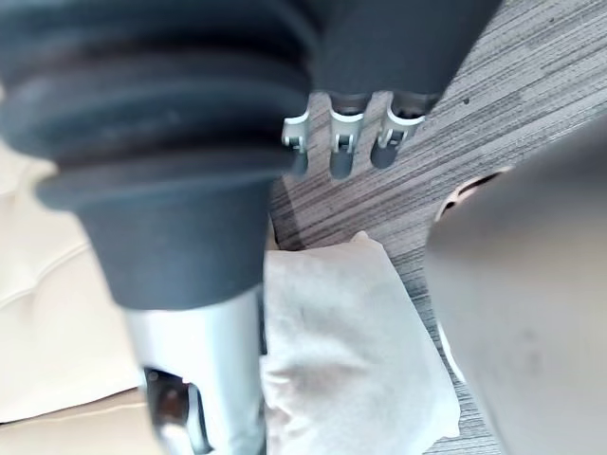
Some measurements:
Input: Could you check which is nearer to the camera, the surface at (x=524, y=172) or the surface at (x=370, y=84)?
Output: surface at (x=370, y=84)
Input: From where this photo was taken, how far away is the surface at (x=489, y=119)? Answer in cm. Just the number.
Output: 50.5
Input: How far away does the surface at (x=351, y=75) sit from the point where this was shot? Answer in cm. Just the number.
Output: 6.9
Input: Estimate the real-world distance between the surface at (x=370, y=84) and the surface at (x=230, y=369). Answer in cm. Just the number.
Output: 8.2
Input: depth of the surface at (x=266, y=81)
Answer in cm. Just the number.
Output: 5.2
